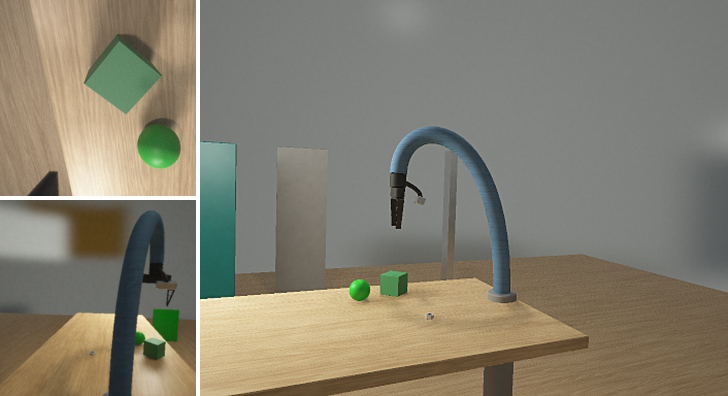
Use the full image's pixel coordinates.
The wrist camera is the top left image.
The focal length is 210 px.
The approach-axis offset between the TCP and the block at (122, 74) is 0.144 meters.
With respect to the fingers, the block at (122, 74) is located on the left.
